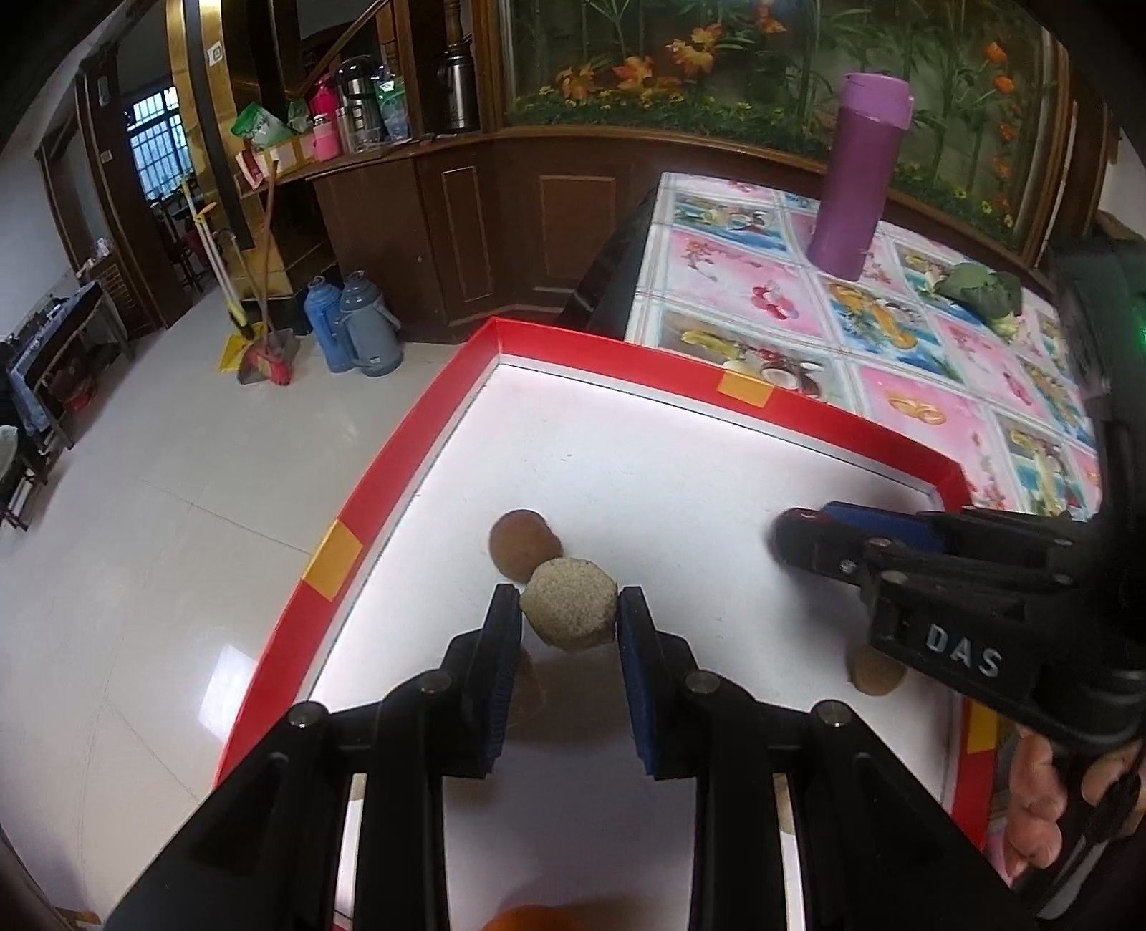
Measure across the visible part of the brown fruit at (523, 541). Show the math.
True span ≈ 2.1 cm
Endpoints: (495, 564), (546, 523)
Span in the image = sqrt((546 - 495)^2 + (564 - 523)^2) = 65 px
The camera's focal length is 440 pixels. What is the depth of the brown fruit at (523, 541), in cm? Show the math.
Distance = focal length * true span / span in the image = 440 * 2.1 / 65 = 14.2 cm
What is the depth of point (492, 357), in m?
0.209
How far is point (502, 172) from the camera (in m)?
1.069
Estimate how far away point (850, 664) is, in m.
0.132
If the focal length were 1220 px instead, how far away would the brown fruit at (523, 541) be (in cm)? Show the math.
Distance = focal length * true span / span in the image = 1220 * 2.1 / 65 = 39.4 cm
